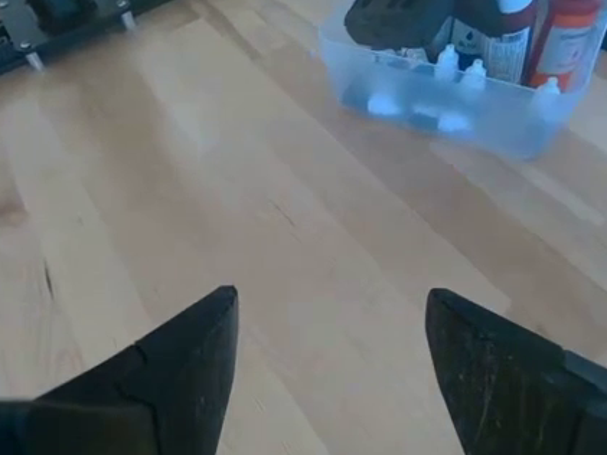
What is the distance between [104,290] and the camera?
31.1 cm

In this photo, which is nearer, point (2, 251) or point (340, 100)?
point (2, 251)

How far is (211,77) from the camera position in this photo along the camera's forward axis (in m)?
0.440

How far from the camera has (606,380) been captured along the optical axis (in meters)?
0.066

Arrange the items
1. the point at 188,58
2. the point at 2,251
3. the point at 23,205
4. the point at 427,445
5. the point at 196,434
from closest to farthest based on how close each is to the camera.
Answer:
the point at 196,434 < the point at 427,445 < the point at 2,251 < the point at 23,205 < the point at 188,58

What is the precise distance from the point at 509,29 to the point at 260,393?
28.9 centimetres

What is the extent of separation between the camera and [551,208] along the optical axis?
321 mm

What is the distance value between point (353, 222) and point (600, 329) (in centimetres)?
16.0

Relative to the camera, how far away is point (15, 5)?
485 mm

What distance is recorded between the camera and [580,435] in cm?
5.9

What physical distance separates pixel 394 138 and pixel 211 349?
1.037 feet

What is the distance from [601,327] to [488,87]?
0.167m

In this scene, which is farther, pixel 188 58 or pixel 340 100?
pixel 188 58

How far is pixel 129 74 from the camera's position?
45.5cm

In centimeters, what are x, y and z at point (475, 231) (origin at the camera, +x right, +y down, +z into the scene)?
(11.5, 0.3, 31.4)

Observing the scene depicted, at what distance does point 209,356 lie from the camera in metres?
0.080

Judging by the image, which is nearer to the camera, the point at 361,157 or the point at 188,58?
the point at 361,157

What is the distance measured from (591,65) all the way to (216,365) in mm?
360

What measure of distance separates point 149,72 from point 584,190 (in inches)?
15.38

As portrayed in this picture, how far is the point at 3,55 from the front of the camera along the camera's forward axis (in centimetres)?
46.6

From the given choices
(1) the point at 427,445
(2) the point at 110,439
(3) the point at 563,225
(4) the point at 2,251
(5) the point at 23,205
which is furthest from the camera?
(5) the point at 23,205

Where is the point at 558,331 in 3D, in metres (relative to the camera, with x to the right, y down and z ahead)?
(0.147, 0.060, 0.269)

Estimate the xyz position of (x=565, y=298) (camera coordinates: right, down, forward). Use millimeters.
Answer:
(157, 43, 281)
